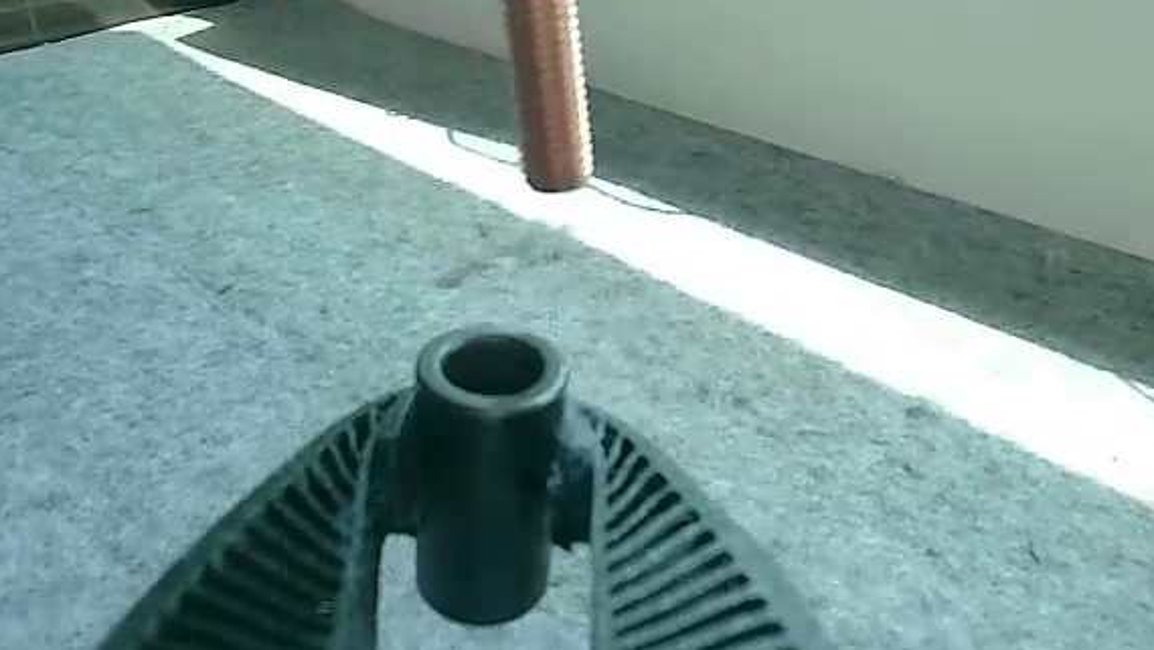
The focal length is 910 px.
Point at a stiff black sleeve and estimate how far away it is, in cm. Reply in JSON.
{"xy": [488, 454], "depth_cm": 10.9}
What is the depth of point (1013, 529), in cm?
28.3
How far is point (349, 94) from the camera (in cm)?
57.8
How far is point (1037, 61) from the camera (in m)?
0.42
